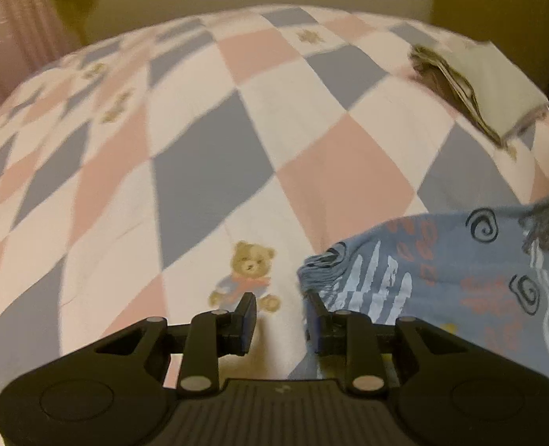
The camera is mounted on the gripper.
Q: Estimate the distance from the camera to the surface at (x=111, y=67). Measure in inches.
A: 20.9
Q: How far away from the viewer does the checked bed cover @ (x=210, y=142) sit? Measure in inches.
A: 11.5
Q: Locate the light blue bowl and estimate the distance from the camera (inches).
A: Not in the image
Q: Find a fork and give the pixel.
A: Not found
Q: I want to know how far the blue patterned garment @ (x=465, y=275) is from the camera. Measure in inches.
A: 6.6
